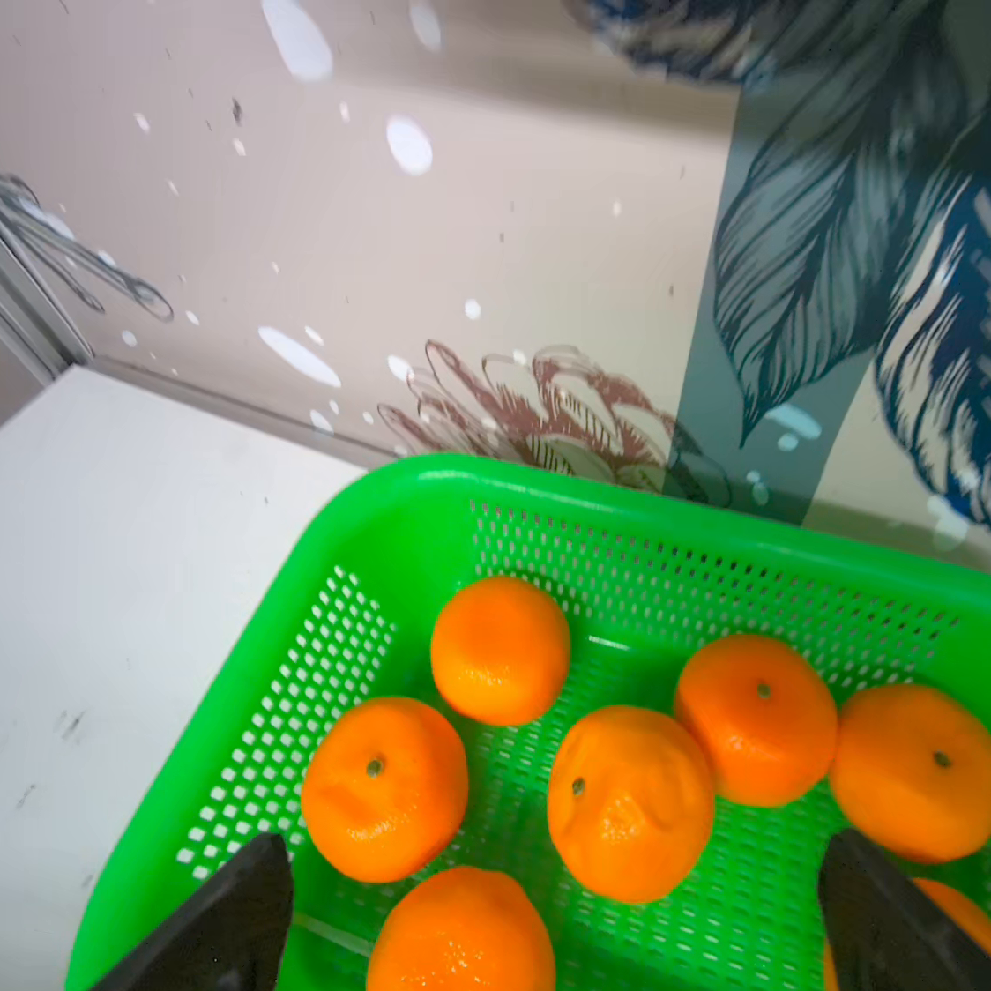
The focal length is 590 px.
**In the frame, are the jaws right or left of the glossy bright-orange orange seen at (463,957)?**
right

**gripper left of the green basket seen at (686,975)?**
yes

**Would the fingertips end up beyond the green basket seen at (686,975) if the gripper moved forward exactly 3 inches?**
no

